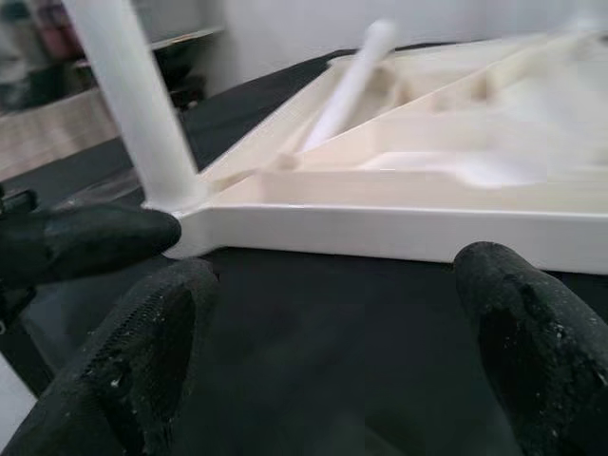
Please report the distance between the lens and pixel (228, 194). About 255 millimetres.
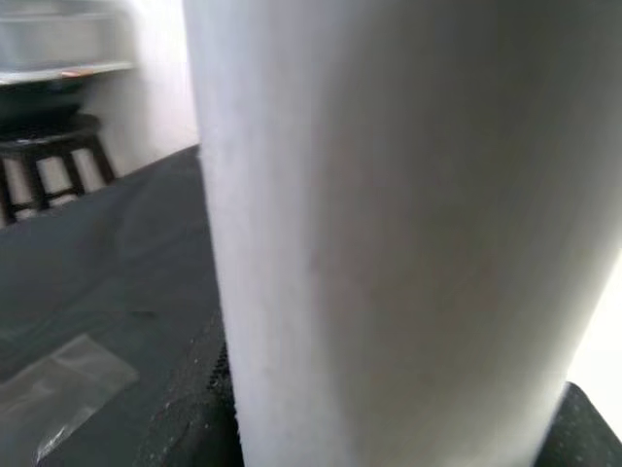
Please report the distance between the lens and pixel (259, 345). About 57 millimetres.
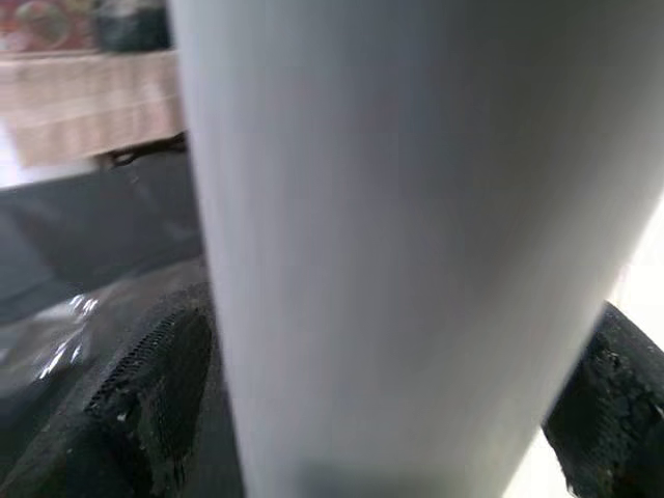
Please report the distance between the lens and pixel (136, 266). About 306 millimetres.
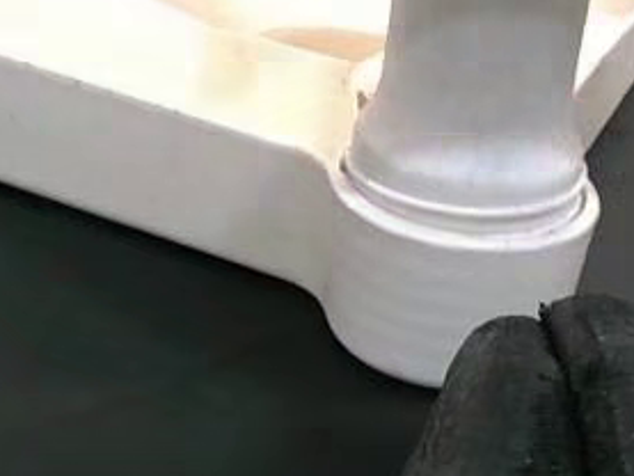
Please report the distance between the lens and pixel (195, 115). About 229 millimetres.
